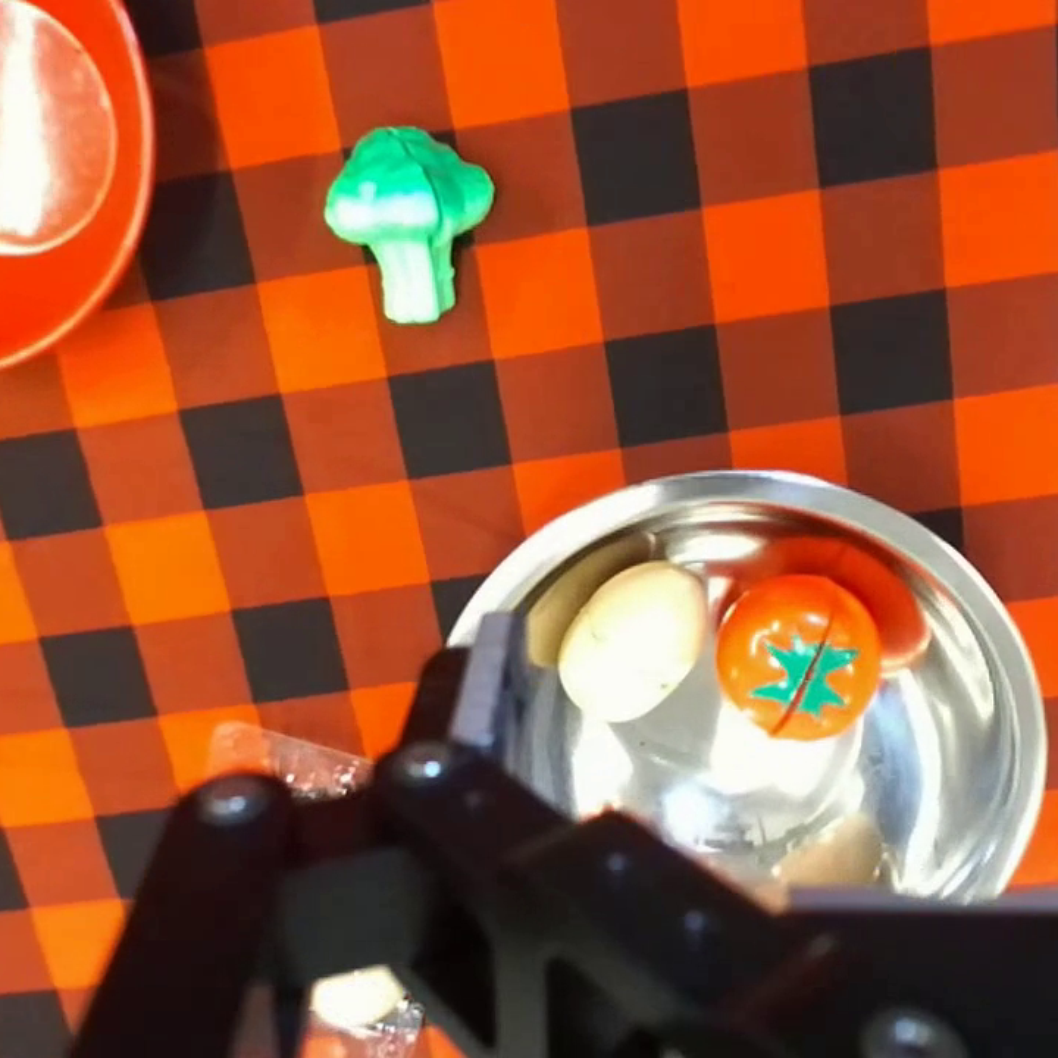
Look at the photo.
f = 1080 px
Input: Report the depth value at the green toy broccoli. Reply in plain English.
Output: Somewhere near 331 millimetres.
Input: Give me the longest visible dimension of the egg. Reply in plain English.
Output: Estimated 63 millimetres.
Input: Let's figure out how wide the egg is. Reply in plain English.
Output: Just about 45 millimetres.
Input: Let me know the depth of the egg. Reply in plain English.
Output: The egg sits about 380 millimetres away.
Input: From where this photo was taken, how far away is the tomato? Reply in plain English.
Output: That's 369 millimetres.
